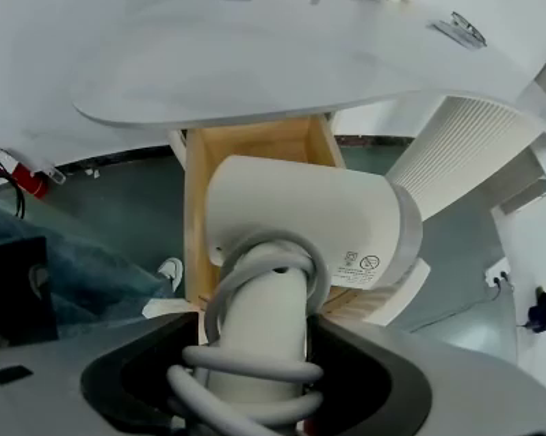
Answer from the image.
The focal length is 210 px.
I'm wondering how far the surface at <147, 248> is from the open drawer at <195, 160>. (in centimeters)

88.1cm

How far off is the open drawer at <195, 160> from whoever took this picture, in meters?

0.277m

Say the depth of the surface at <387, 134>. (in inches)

40.8in

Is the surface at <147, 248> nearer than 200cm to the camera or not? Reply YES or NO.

YES

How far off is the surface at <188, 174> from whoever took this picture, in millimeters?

265mm

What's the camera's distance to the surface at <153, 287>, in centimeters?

57.3cm

